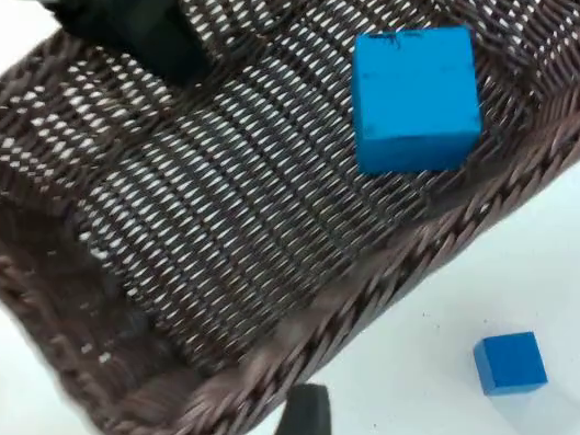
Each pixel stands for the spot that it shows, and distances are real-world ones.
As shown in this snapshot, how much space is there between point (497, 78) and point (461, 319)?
15.0 centimetres

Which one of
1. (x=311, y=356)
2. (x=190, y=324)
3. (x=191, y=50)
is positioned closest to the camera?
(x=311, y=356)

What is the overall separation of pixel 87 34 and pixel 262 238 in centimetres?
16.1

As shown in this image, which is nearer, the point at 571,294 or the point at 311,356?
the point at 311,356

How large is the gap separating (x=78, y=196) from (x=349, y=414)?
0.713 ft

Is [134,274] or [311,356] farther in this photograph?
[134,274]

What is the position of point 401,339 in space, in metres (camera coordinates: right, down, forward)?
(0.068, 0.074, 0.406)

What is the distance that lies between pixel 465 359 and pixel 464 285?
4.7 centimetres

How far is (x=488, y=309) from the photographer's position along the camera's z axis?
1.350 ft

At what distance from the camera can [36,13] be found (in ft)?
1.74

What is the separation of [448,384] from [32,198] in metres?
0.27

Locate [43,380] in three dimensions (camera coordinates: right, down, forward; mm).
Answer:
(-152, 101, 407)

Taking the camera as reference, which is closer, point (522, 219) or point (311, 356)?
point (311, 356)

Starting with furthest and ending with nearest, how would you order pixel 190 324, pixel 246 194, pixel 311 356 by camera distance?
pixel 246 194, pixel 190 324, pixel 311 356

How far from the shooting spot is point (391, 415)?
1.270ft

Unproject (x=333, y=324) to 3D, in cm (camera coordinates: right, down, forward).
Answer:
(1.7, 4.1, 25.6)

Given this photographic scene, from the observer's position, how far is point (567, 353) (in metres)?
0.40

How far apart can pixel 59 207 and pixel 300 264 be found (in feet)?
0.51

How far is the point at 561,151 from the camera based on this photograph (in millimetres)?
278

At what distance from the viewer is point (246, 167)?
0.44m

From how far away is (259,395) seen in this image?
0.813ft

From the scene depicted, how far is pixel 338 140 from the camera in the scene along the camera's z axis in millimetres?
438

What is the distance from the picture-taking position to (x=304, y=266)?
0.40 meters
